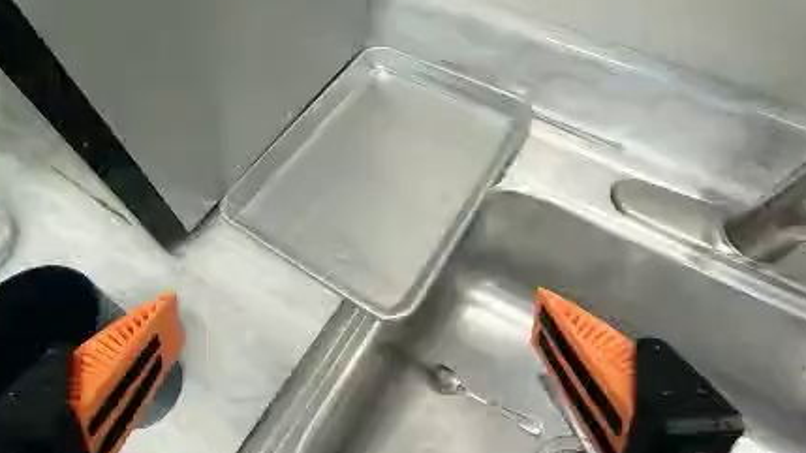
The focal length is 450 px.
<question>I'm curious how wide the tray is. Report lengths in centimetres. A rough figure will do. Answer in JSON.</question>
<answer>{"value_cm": 24}</answer>
